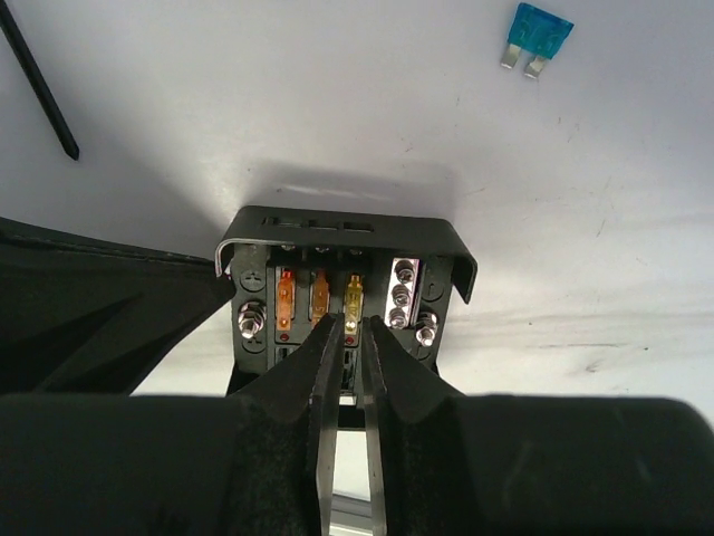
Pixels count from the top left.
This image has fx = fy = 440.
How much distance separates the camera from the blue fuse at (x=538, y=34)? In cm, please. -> 14.0 cm.
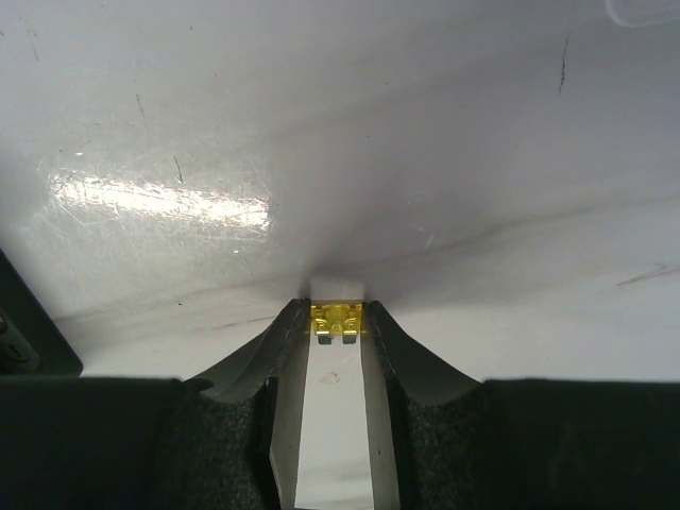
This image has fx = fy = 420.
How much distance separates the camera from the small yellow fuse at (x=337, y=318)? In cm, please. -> 15.0 cm.
